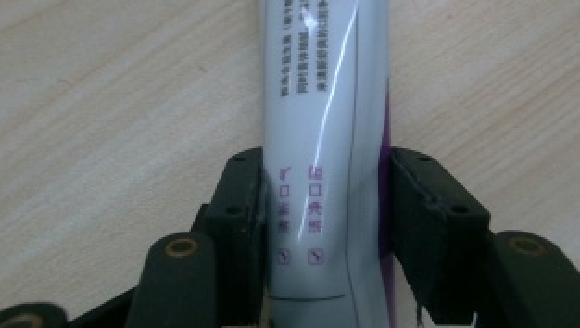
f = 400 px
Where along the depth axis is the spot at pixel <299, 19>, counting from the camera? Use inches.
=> 3
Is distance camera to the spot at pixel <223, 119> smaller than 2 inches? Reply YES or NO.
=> NO
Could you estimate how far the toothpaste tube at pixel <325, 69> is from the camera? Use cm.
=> 8
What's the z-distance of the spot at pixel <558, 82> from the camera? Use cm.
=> 12
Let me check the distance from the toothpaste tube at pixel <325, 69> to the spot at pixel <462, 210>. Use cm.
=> 4
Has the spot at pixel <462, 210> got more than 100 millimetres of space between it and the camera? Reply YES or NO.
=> NO
